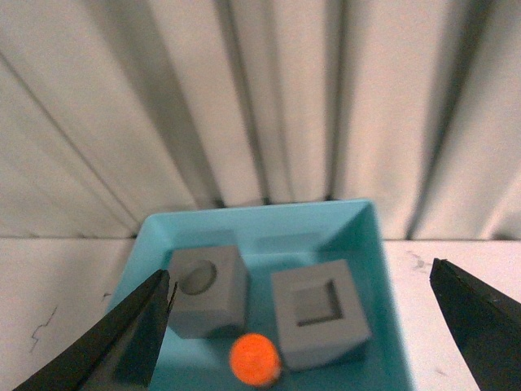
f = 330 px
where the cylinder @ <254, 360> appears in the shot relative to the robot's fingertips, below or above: Below
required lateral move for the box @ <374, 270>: Right
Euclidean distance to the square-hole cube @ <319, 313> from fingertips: 10.3 in
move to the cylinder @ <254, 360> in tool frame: Left by 0.6 in, down by 8.8 in, forward by 4.7 in
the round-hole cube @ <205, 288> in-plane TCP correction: Left by 2.9 in, down by 8.3 in
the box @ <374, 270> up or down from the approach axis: Down
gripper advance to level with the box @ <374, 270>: 8.3 in
